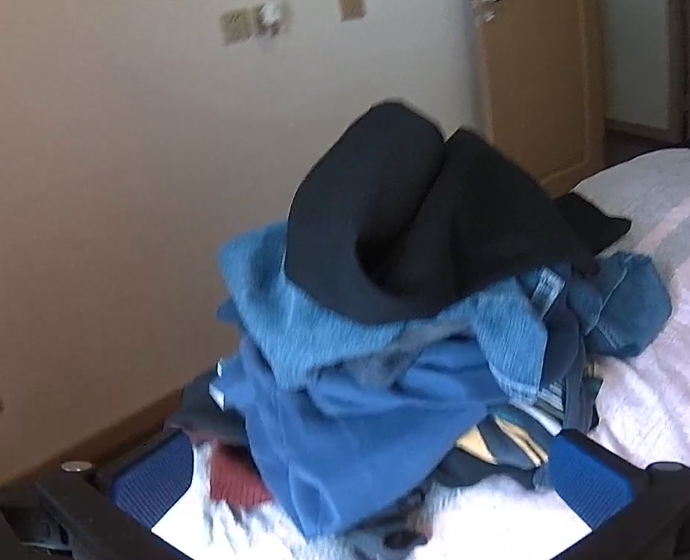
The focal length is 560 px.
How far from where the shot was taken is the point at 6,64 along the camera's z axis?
1.09 meters

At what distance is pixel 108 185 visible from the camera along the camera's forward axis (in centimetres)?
134.4

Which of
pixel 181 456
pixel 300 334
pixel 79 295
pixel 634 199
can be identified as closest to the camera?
pixel 181 456

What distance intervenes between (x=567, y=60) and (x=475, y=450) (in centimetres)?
206.0

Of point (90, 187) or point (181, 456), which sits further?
point (90, 187)

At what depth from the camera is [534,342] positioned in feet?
1.44

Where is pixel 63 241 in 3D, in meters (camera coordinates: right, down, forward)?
(-0.732, -0.107, 1.314)

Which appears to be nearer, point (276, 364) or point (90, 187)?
point (276, 364)

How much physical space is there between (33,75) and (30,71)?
0.043 feet

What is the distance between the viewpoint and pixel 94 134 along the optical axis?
1.28 metres

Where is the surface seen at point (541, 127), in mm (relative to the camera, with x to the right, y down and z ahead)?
(770, -620, 2068)

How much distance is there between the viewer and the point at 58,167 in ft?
4.11

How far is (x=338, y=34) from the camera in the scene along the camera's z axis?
1575 millimetres

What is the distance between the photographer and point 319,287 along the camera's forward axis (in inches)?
14.93

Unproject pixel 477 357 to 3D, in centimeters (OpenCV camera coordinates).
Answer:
(11.3, 6.6, 46.3)

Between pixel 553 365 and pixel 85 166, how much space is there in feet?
4.03

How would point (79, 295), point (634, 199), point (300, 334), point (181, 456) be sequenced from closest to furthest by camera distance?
point (181, 456) → point (300, 334) → point (634, 199) → point (79, 295)

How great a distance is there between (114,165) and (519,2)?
150.3cm

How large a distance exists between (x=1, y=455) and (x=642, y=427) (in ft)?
5.25

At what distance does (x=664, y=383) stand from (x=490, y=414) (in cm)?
27.8

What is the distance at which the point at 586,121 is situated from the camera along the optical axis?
224.2cm

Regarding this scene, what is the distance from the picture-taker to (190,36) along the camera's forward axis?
4.388 ft

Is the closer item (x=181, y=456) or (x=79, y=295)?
(x=181, y=456)
